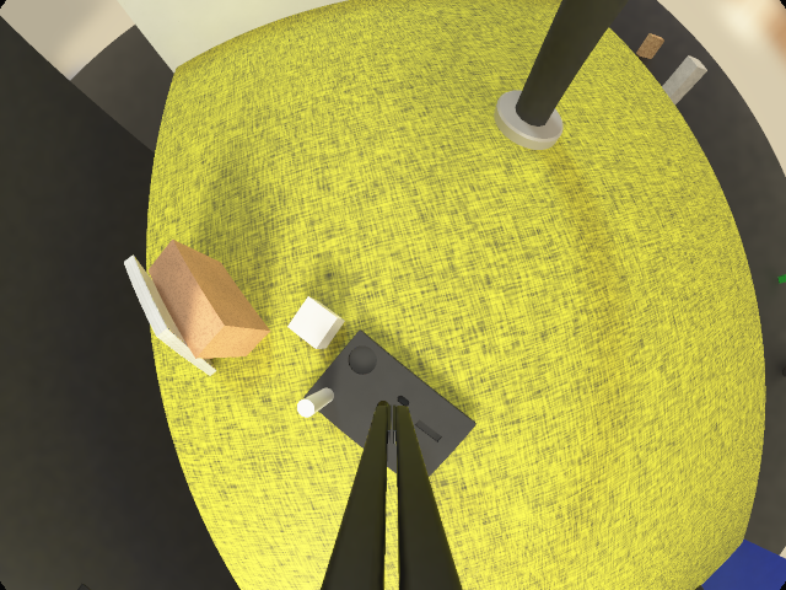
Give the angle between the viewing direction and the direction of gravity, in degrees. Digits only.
9
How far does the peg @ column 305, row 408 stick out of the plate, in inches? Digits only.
2.4
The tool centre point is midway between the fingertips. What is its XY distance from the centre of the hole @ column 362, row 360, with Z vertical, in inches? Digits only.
1.5
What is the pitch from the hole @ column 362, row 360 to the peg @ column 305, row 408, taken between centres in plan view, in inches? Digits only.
1.9
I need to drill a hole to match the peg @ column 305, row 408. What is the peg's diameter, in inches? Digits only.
0.5
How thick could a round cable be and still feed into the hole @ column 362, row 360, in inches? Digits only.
1.0
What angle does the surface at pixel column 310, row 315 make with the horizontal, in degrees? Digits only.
0
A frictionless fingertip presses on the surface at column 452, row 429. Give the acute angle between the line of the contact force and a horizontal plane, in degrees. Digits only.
90
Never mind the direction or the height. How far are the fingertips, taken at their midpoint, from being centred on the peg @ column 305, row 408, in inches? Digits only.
2.7
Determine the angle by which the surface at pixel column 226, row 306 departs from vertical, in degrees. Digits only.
0
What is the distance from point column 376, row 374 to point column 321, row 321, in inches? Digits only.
2.7
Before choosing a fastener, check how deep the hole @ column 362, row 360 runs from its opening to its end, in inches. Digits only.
0.2
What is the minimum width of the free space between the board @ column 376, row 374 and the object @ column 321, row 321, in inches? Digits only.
0.6
